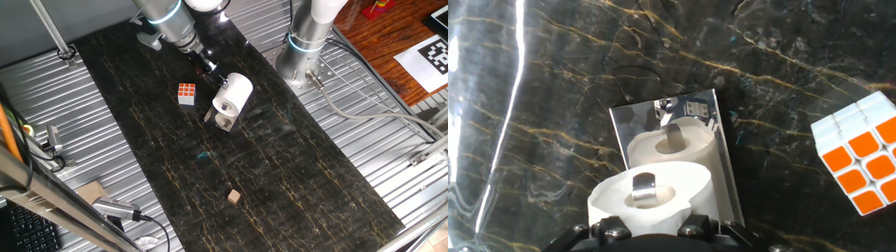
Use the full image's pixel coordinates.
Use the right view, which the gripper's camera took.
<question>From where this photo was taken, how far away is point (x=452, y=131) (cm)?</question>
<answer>39.6 cm</answer>
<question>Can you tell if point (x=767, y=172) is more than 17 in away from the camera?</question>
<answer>No</answer>
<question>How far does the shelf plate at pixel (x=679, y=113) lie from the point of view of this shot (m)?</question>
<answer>0.324 m</answer>
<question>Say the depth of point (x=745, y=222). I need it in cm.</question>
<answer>35.2 cm</answer>
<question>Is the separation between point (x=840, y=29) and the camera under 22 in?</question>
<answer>Yes</answer>
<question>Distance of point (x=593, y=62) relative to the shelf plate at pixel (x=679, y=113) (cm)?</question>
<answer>9.0 cm</answer>
